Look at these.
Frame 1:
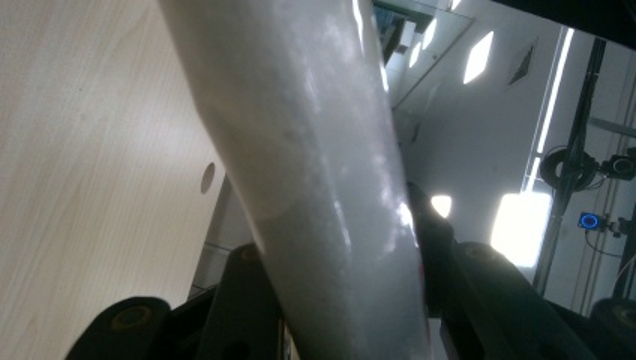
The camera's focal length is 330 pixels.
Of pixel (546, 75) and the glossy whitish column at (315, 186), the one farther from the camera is pixel (546, 75).
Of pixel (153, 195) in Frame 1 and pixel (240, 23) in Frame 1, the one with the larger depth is pixel (153, 195) in Frame 1.
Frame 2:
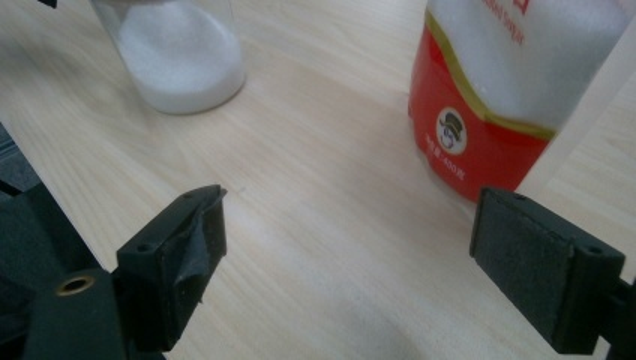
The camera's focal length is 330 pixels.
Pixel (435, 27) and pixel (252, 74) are 0.15 metres apart.
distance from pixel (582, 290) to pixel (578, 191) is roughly 0.14 metres
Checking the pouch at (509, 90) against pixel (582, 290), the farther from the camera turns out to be the pouch at (509, 90).
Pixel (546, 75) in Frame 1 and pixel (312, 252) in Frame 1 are 3.54 metres apart.
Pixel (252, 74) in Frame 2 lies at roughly 0.26 metres from the camera.
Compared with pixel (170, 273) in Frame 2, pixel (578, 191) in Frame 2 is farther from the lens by 0.11 metres.
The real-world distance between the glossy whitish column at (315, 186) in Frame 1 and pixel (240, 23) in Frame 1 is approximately 0.03 metres.
